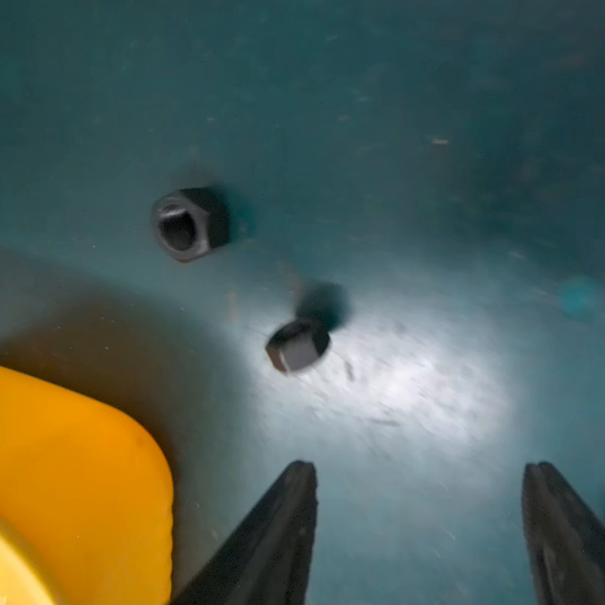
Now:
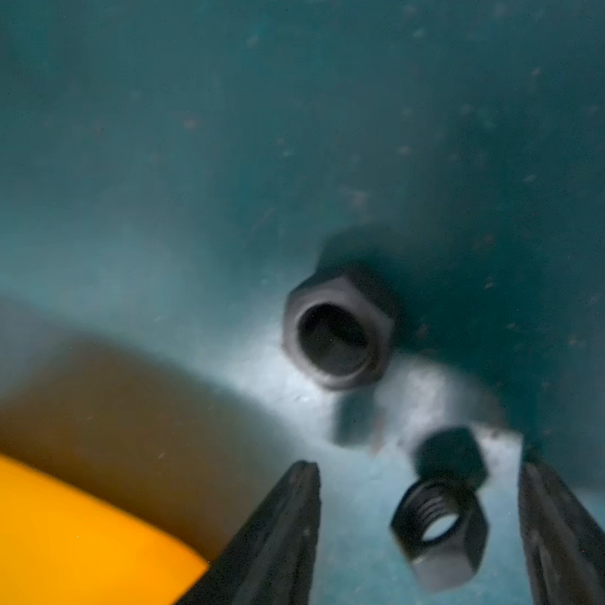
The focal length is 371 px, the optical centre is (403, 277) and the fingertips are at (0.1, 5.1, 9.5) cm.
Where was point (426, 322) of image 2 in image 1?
[240, 219]
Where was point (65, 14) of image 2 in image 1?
[28, 65]
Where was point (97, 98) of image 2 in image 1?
[49, 112]
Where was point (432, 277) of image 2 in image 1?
[239, 188]
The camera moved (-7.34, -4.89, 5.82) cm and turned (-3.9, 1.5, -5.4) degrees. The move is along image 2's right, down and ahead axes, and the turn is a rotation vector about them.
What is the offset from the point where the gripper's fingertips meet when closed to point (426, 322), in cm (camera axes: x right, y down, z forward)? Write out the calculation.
In image 1: (240, 219)
Lens distortion: small
With the camera's turn undone = (240, 219) rotated by (3.9, -1.5, 5.4) degrees = (233, 176)
Parallax in x = 233 - 426 = -193 px
Pixels from centre = 233 - 403 = -170 px
Depth = (focal length · move right - pixels from centre · move ahead) / parallax = (371 · (-7.34) - (-170) · 5.82) / (-193) = (-2723.14 - (-989.4)) / (-193) = -1733.74 / (-193) = 9.0 cm
Right of the camera = (x - centre x) · depth / focal length = (426 - 403) · 9.0 / 371 = 0.6 cm
Down from the camera = (y - centre y) · depth / focal length = (322 - 277) · 9.0 / 371 = 1.1 cm
Offset = (right, down, depth) - fingertips = (0.6, 1.1, 9.0) - (0.1, 5.1, 9.5) = (0.5, -4.0, -0.5) cm
Between the fingers? no
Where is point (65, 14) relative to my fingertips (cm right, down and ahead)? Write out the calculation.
In image 1: (28, 65)
Lens distortion: small
With the camera's turn undone = (28, 65) rotated by (3.9, -1.5, 5.4) degrees = (14, -15)
Parallax in x = 14 - 65 = -51 px
Pixels from centre = 14 - 403 = -389 px
Depth = (focal length · move right - pixels from centre · move ahead) / parallax = (371 · (-7.34) - (-389) · 5.82) / (-51) = (-2723.14 - (-2263.98)) / (-51) = -459.16 / (-51) = 9.0 cm
Right of the camera ≈ -8.3 cm
Down from the camera ≈ -6.0 cm
Offset = (right, down, depth) - fingertips = (-8.3, -6.0, 9.0) - (0.1, 5.1, 9.5) = (-8.4, -11.1, -0.5) cm
Between the fingers? no
